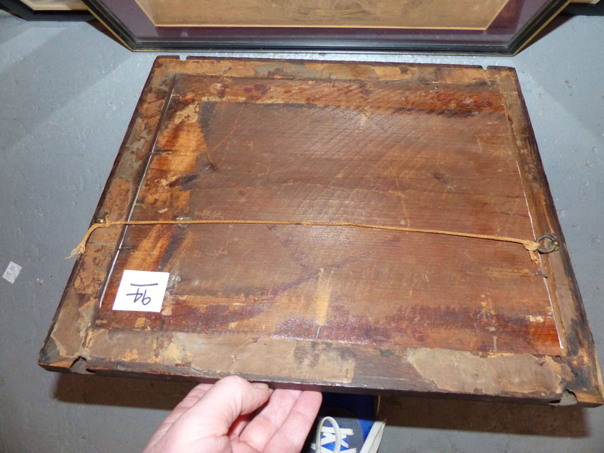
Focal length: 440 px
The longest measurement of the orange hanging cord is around 15 inches.
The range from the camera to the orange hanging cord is 14 inches.
